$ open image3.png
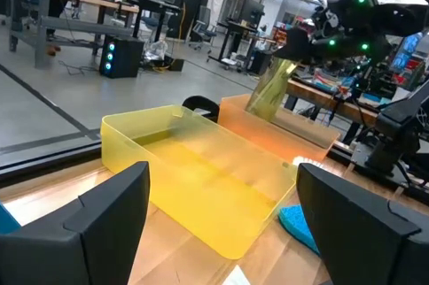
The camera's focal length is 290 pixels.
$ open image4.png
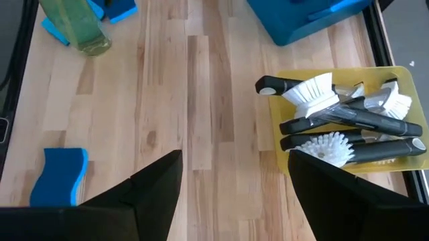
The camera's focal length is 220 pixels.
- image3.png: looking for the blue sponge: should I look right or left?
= right
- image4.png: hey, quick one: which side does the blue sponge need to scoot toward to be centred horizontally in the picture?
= right
